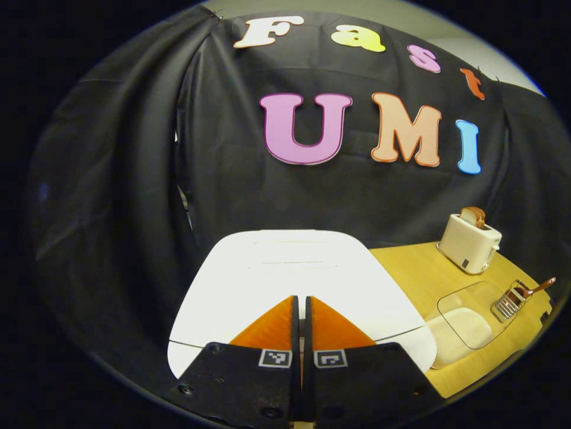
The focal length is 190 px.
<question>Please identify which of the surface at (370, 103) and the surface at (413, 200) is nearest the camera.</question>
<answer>surface at (370, 103)</answer>
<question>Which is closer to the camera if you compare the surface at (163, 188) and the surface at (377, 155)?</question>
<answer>surface at (163, 188)</answer>
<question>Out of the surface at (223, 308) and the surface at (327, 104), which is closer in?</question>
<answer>surface at (223, 308)</answer>
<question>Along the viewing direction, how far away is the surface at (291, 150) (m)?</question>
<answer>0.571</answer>
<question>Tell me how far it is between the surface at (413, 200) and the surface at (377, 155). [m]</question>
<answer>0.250</answer>
